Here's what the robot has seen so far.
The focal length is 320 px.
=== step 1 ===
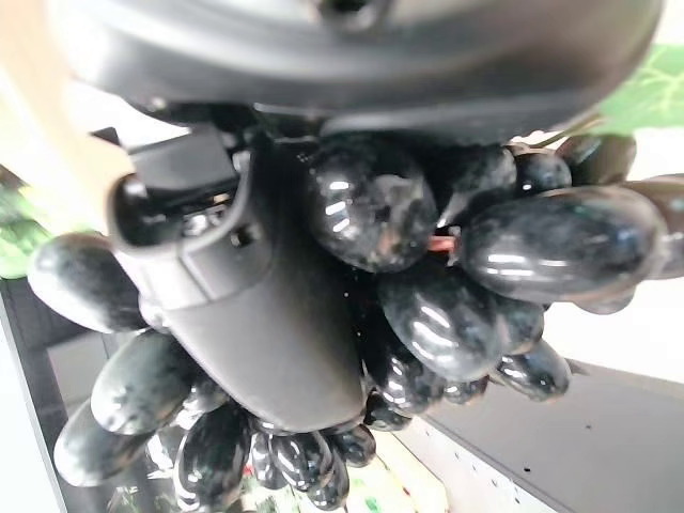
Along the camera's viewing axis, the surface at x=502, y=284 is 7.0 cm out.
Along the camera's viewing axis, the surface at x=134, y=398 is 7.8 cm out.
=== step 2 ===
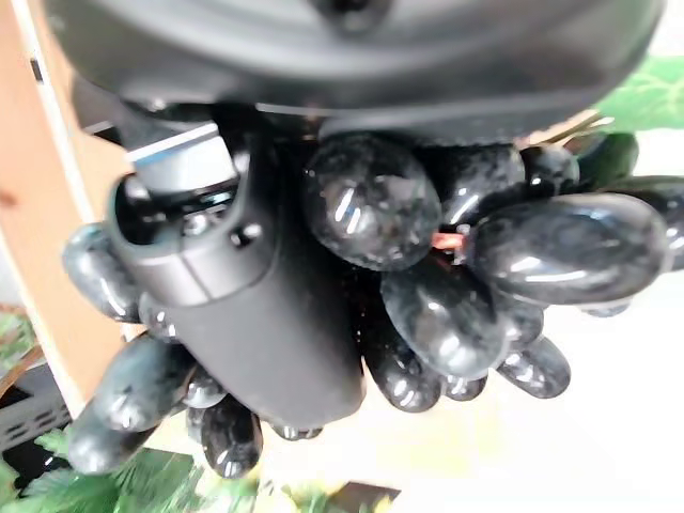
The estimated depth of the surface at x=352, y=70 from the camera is 4.7 cm.
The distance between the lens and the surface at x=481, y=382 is 10.3 cm.
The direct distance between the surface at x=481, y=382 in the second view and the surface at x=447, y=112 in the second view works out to 8.4 cm.
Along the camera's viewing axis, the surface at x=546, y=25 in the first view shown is 4.6 cm out.
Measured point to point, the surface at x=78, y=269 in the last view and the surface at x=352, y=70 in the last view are 7.6 cm apart.
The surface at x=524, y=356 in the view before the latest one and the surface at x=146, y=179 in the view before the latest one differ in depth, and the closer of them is the surface at x=146, y=179 in the view before the latest one.
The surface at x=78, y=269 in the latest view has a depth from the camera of 7.6 cm.
